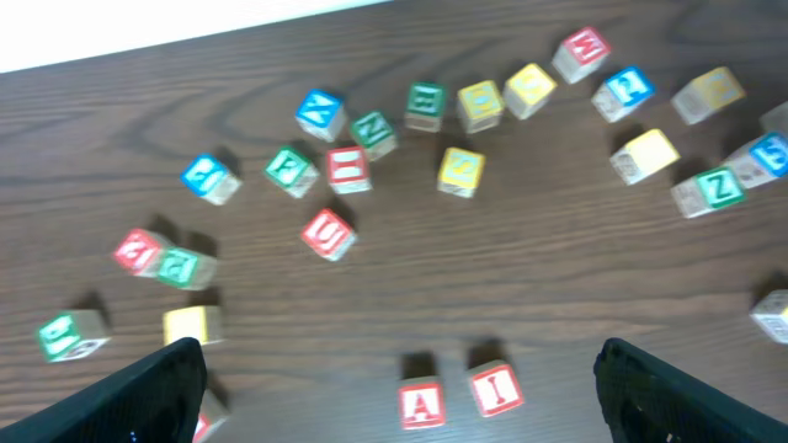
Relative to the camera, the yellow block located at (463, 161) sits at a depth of 32.6 cm.
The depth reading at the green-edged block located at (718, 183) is 31.2 cm.
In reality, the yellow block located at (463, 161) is 3.2 cm wide.
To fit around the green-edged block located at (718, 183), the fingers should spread 2.9 cm.
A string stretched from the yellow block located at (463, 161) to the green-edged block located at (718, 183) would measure 20.0 cm.
